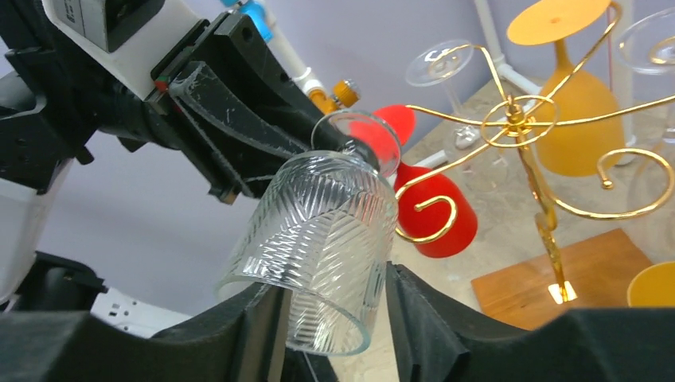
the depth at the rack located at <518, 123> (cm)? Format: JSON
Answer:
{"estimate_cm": 27}
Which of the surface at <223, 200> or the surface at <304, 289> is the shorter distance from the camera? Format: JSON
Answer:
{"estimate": "surface at <304, 289>"}
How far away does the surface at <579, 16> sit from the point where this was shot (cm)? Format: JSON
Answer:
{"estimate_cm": 27}
